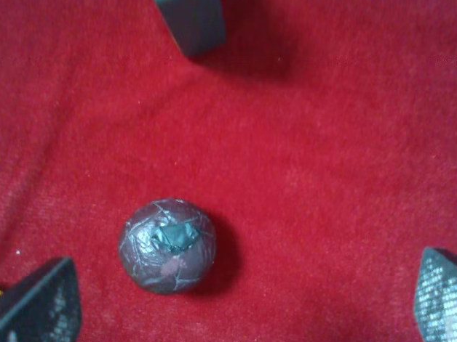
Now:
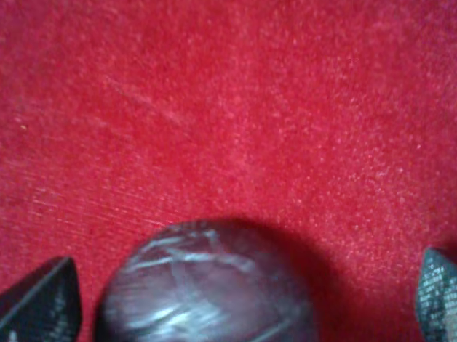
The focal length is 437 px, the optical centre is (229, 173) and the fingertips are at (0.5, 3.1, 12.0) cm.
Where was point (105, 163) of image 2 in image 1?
[126, 189]
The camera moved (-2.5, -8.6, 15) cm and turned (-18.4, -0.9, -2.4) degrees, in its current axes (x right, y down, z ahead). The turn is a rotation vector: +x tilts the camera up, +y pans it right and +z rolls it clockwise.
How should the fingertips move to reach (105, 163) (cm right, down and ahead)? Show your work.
Match in image 1: (126, 189)
Lens distortion: small
With the camera's turn undone = (126, 189) rotated by (18.4, 0.9, 2.4) degrees = (131, 41)
Disparity in y = 41 - 163 = -122 px
Pixels from centre = 41 - 173 = -132 px
Depth = (focal length * move down - pixels from centre * move ahead) / disparity = (437 * (-8.6) - (-132) * 15) / (-122) = (-3758.2 - (-1980)) / (-122) = -1778.2 / (-122) = 14.6 cm
Right of the camera = (x - centre x) * depth / focal length = (105 - 229) * 14.6 / 437 = -4.1 cm
Down from the camera = (y - centre y) * depth / focal length = (163 - 173) * 14.6 / 437 = -0.3 cm
From the fingertips = (right, down, depth) - fingertips = (-4.1, -0.3, 14.6) - (0.5, 3.1, 12.0) = (-4.6, -3.4, 2.6) cm
Between the fingers? no
